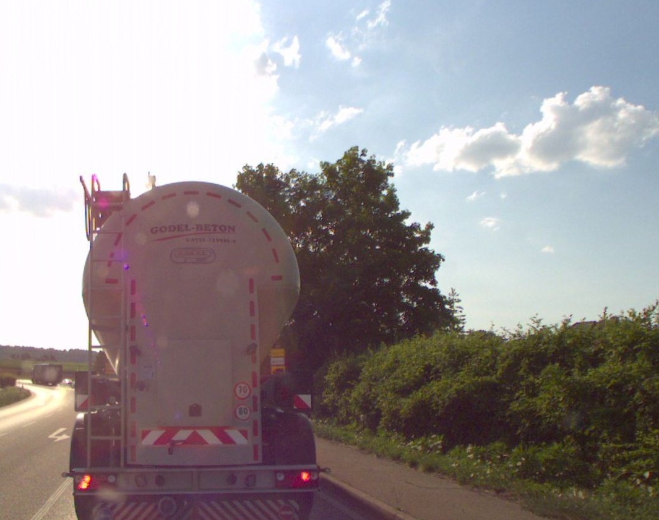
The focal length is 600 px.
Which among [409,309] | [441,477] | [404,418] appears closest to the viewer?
[441,477]

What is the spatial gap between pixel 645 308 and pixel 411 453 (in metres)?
3.80

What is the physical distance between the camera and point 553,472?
8.50 metres

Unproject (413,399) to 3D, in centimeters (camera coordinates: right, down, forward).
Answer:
(155, 271, 1240)

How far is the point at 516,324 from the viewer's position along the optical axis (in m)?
11.7

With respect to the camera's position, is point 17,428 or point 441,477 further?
point 17,428

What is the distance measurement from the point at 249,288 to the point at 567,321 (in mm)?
6744

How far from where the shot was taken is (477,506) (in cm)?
713

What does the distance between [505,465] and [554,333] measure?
2.42 metres

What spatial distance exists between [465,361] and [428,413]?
1.16 metres

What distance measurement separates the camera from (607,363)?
9346mm

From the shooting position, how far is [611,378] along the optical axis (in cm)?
841

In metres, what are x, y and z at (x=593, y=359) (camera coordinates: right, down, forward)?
(3.58, 1.49, 9.83)

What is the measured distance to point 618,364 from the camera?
8838 mm

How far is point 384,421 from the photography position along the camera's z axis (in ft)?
43.9

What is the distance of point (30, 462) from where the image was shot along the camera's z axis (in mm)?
10241

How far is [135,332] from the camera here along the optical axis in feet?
19.4

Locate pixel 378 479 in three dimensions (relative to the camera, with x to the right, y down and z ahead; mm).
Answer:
(693, 3135, 8860)

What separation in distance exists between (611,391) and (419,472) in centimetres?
292

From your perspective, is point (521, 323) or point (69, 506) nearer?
point (69, 506)

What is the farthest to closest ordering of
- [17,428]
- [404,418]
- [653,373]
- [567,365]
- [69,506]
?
1. [17,428]
2. [404,418]
3. [567,365]
4. [653,373]
5. [69,506]

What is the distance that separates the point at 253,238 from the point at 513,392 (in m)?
5.77

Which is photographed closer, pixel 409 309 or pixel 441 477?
pixel 441 477
